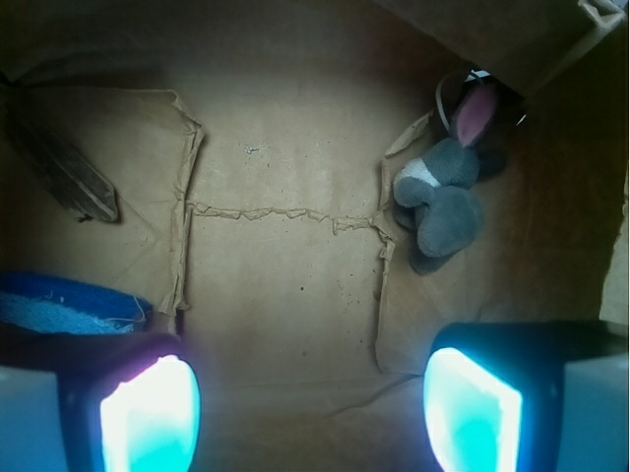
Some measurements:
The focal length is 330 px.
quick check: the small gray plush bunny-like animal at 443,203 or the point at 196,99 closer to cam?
The small gray plush bunny-like animal at 443,203.
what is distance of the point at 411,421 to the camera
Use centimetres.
18.3 cm.
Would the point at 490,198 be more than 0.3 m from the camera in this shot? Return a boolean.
False
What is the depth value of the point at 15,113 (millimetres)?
149 mm.
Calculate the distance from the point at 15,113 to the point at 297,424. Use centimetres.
22.1 cm.
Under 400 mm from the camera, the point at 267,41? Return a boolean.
True
